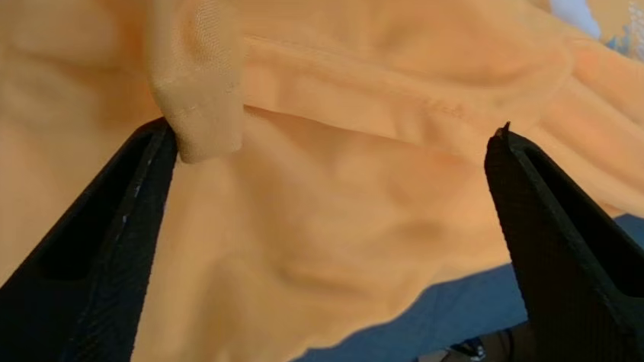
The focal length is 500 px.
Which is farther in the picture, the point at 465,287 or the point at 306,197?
the point at 465,287

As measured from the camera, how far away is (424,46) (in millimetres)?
162

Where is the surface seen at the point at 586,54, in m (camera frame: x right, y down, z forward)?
(0.114, -0.055, 0.219)

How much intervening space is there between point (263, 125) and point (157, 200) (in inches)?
2.26

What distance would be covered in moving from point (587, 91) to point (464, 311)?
0.13 m

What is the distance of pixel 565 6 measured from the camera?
0.21 meters

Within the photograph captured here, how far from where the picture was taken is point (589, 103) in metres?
0.23

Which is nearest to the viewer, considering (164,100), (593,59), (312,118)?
(164,100)

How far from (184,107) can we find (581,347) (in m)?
0.09

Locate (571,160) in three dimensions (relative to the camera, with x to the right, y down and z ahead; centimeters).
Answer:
(11.8, -1.0, 24.2)

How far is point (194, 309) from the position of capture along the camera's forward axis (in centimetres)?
16.4

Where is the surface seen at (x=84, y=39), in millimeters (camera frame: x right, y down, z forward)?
(-58, -34, 114)

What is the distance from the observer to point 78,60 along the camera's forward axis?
0.12m

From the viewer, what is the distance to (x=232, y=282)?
0.17 meters

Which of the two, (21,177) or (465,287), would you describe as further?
(465,287)

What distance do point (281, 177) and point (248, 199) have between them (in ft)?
0.04

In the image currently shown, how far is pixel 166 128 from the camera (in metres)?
0.11

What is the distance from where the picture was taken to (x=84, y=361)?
0.07m

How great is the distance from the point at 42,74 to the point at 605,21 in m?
0.23

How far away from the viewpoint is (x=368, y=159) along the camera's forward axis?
17.9 cm

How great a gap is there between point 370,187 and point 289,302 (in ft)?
0.17

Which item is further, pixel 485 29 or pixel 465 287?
pixel 465 287

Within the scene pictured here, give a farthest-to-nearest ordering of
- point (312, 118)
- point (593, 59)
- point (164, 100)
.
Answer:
point (593, 59), point (312, 118), point (164, 100)
